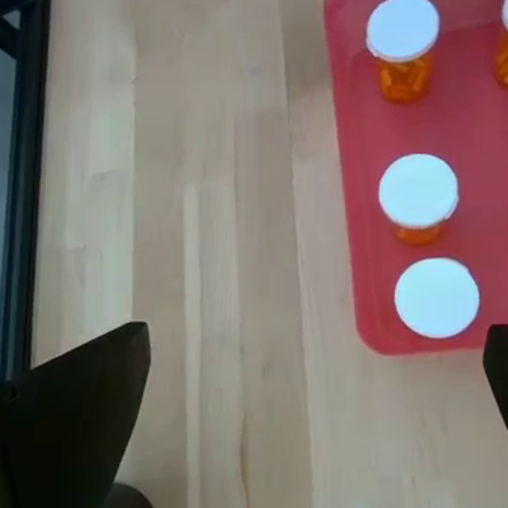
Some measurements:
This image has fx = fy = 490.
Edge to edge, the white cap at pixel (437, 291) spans 2 inches.
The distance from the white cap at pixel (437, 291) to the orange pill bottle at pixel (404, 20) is 7 inches.
